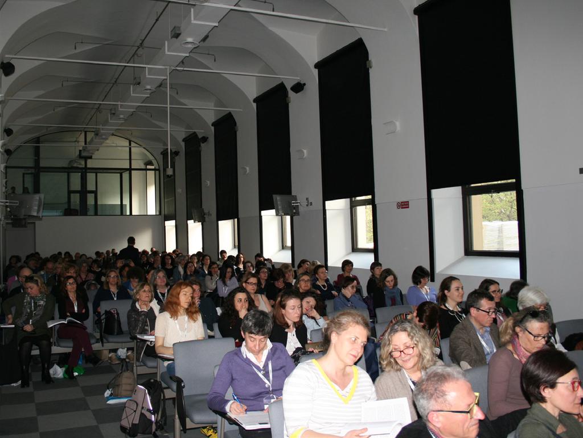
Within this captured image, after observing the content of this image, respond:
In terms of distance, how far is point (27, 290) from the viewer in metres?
7.39

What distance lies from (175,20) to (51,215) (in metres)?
15.8

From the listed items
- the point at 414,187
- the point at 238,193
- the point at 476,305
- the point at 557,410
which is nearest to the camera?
the point at 557,410

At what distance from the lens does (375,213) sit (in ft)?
36.5

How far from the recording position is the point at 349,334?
2893mm

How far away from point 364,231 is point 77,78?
11.2 m

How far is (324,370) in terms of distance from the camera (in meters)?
2.87

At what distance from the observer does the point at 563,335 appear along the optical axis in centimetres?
578

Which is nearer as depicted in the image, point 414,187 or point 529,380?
point 529,380

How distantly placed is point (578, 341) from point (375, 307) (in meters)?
3.62

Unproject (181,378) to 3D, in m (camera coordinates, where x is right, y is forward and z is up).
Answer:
(-0.86, 4.40, -1.24)

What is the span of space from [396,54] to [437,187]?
2.65 metres

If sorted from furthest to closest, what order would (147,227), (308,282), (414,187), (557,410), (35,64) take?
1. (147,227)
2. (35,64)
3. (414,187)
4. (308,282)
5. (557,410)

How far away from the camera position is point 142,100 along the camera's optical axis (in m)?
15.5

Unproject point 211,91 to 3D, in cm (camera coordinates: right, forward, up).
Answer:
(-256, 1808, 407)

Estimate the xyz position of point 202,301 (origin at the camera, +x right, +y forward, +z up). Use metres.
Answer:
(-1.23, 7.83, -1.15)

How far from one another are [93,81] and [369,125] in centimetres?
1106

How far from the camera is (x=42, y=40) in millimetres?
14875

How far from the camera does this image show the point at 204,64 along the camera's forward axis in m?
16.2

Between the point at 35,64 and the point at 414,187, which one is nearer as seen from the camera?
the point at 414,187

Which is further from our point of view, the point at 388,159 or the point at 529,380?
the point at 388,159

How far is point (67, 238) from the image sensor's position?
84.5ft

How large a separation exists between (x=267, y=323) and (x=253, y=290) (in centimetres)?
326
